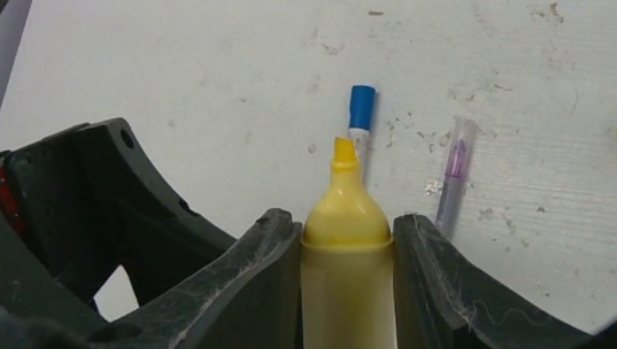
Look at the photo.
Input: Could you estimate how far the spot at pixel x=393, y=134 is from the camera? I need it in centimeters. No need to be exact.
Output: 40 cm, roughly.
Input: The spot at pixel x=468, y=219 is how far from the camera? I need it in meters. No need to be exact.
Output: I'd say 0.37 m.
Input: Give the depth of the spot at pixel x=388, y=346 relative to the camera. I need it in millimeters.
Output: The spot at pixel x=388, y=346 sits about 149 mm away.
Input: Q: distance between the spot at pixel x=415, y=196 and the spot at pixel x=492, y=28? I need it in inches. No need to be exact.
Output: About 5 in.
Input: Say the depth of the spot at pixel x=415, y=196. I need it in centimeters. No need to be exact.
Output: It's about 39 cm away.
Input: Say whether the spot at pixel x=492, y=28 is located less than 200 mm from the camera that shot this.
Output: no
